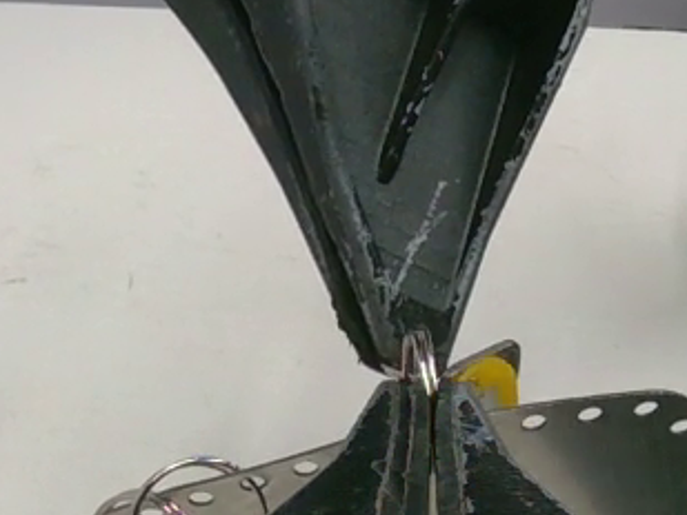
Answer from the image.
Is the spot at pixel x=521, y=263 more than 1100 millimetres from where the picture was taken? nope
depth from camera for the spot at pixel x=290, y=309
(Unit: mm) Digits only. 516
I wonder if the spot at pixel x=136, y=125 is further away from the camera than the spot at pixel x=485, y=38. yep
Could you check which is nearer to the camera, the spot at pixel x=18, y=322 or the spot at pixel x=118, y=174? spot at pixel x=18, y=322
What distance separates the spot at pixel x=323, y=394 from the camera (mm)? Digits only. 474
